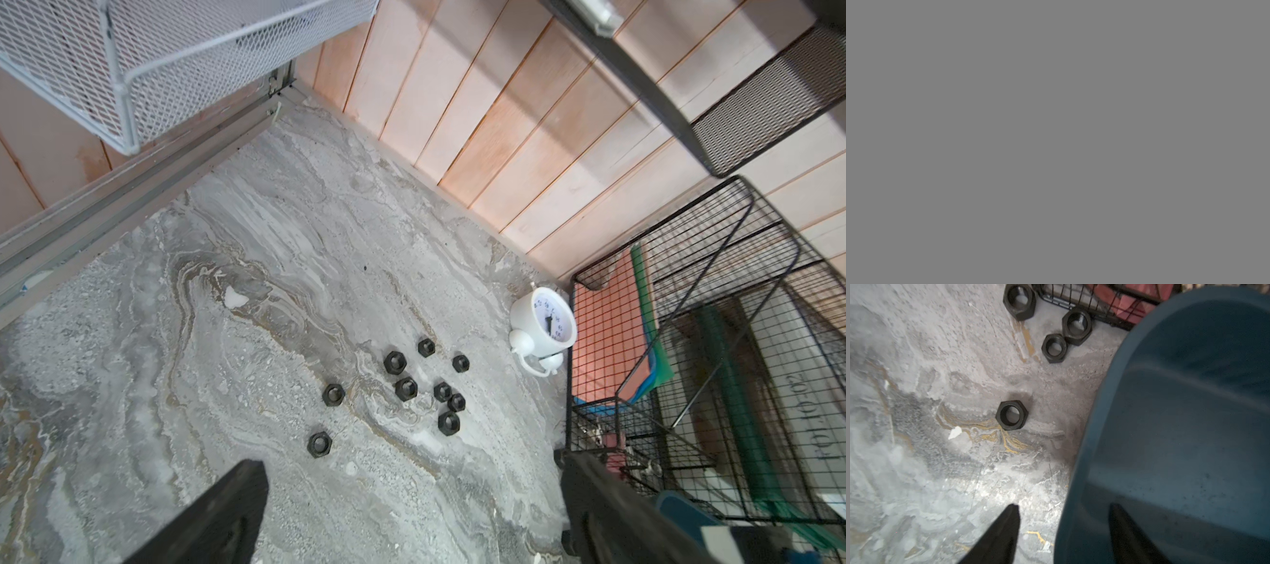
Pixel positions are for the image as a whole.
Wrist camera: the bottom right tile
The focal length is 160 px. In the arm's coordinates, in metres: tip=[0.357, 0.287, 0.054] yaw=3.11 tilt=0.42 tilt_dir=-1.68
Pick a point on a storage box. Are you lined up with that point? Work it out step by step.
Storage box: pixel (1195, 402)
Going straight down, the gripper lands at: (1067, 512)
Offset right in the picture ≈ 0.108 m
Offset up in the picture ≈ 0.063 m
Picture right, in the arm's axes = (cos(yaw), sin(yaw)) = (cos(3.11), sin(3.11)) = (-1.000, 0.032)
Picture up, in the arm's axes = (-sin(yaw), cos(yaw)) = (-0.032, -1.000)
Move = offset right × picture right + offset up × picture up = 0.108 × (-1.000, 0.032) + 0.063 × (-0.032, -1.000) = (-0.110, -0.060) m
New position = tip + move = (0.357, 0.287) + (-0.110, -0.060) = (0.247, 0.227) m
Distance to move = √((-0.110)² + (-0.060)²) = 0.125 m
Lined up (within 0.02 m)? 0.125 ≥ 0.02, so no
